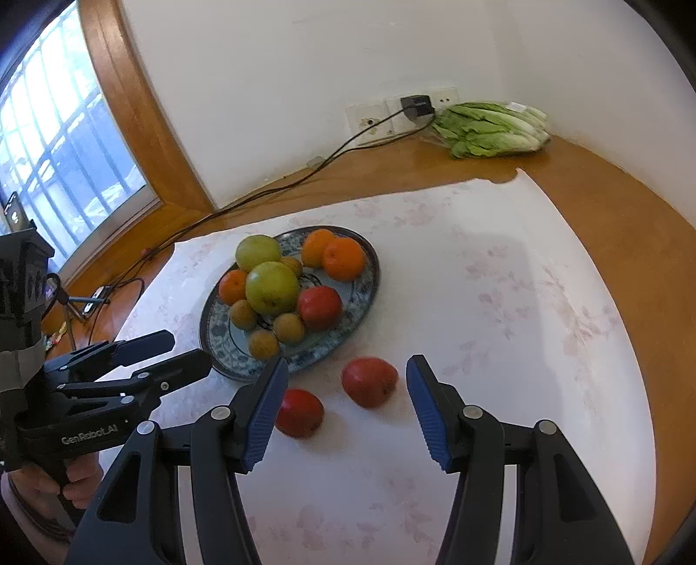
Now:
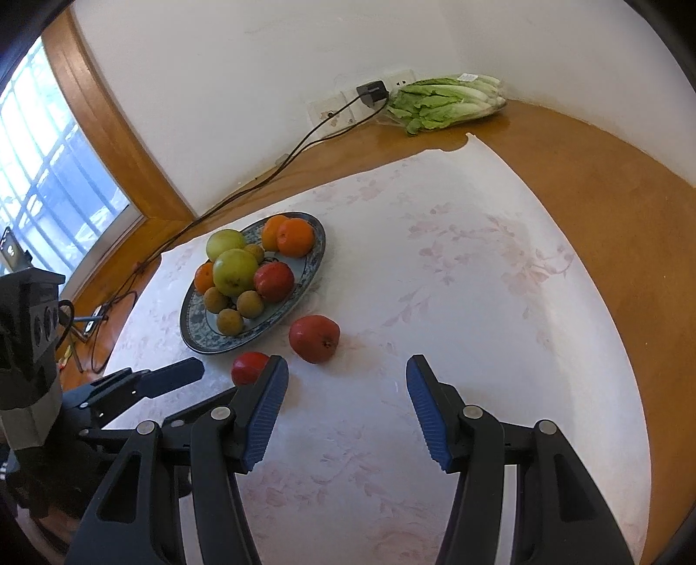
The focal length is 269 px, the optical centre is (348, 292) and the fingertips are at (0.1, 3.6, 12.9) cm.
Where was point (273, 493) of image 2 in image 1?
[311, 537]
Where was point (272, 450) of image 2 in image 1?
[313, 493]
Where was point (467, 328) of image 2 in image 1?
[524, 384]
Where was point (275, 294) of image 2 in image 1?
[320, 323]
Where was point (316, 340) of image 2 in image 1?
[375, 387]
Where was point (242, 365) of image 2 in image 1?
[288, 406]
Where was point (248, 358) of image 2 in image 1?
[293, 397]
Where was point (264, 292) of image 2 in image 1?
[309, 319]
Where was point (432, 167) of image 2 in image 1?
[483, 201]
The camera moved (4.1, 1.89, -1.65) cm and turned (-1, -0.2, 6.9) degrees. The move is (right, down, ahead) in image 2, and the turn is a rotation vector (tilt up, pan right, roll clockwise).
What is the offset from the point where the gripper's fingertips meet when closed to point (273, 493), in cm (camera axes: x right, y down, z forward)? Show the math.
Same point in image 1: (311, 537)
Lens distortion: too large to triangulate
Depth ≈ 12.3 cm
Right of the camera ≈ -4.5 cm
Down from the camera ≈ 12.1 cm
Offset = (right, down, depth) − fingertips = (-4.5, 12.1, 12.3) − (0.1, 3.6, 12.9) = (-4.6, 8.5, -0.6) cm
Would the fingertips close on that exact spot? no
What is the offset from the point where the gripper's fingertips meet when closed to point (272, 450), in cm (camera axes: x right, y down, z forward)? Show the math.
Same point in image 1: (313, 493)
Lens distortion: too large to triangulate
Depth ≈ 14.2 cm
Right of the camera ≈ -4.7 cm
Down from the camera ≈ 9.8 cm
Offset = (right, down, depth) − fingertips = (-4.7, 9.8, 14.2) − (0.1, 3.6, 12.9) = (-4.8, 6.2, 1.3) cm
Would the fingertips close on that exact spot? no
